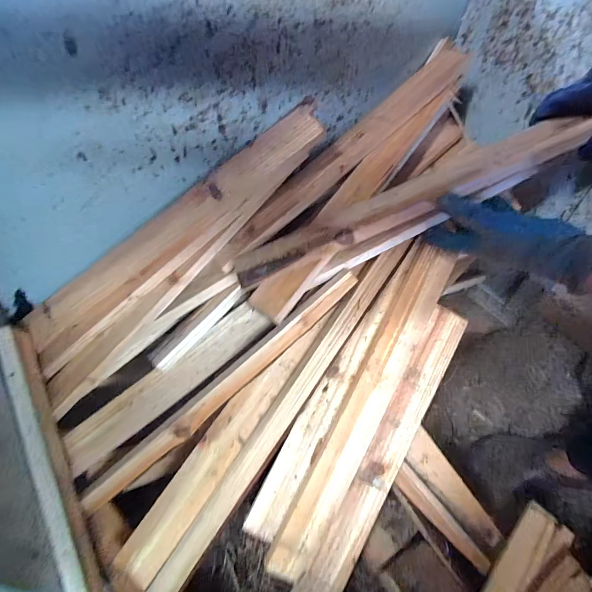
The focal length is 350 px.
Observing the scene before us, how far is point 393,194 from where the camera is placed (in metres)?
0.43

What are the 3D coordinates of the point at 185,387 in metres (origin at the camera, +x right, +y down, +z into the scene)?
(-0.150, 0.123, 0.466)

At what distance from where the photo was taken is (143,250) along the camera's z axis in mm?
474

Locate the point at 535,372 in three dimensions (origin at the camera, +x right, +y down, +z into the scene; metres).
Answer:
(0.519, 0.167, 0.749)

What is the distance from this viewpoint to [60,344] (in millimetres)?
468

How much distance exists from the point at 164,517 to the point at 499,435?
577mm

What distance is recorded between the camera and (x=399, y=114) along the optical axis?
51.9 centimetres

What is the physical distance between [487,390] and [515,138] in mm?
504

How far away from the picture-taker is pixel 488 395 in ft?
2.32

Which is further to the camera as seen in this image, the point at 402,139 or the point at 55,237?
the point at 402,139

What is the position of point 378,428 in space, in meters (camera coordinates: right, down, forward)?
(0.109, 0.173, 0.453)

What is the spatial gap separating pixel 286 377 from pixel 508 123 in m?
0.54

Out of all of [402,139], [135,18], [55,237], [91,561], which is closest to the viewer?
[135,18]

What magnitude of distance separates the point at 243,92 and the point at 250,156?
3.30 inches

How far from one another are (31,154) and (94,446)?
35.5 cm

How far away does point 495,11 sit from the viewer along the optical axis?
52.4cm

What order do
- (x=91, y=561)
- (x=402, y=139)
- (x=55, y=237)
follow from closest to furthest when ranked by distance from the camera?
(x=91, y=561), (x=55, y=237), (x=402, y=139)

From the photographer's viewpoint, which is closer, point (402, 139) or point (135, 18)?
point (135, 18)

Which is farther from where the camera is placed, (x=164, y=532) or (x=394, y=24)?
(x=394, y=24)

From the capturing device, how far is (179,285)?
1.527 feet

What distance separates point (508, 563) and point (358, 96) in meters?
0.68

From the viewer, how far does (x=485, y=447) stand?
61.6 cm

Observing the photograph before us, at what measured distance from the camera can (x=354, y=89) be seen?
21.18 inches
